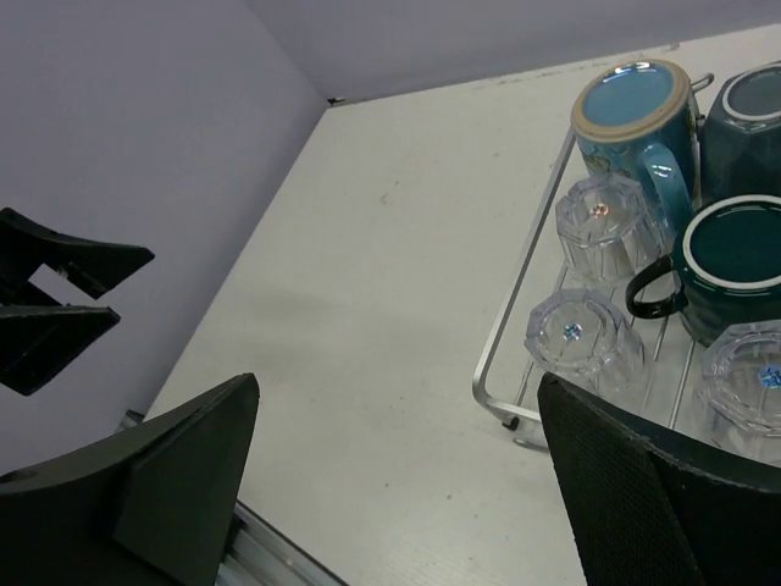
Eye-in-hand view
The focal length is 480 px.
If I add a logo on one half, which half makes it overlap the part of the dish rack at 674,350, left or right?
right
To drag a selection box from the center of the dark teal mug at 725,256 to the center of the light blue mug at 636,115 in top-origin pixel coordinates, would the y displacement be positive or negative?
negative
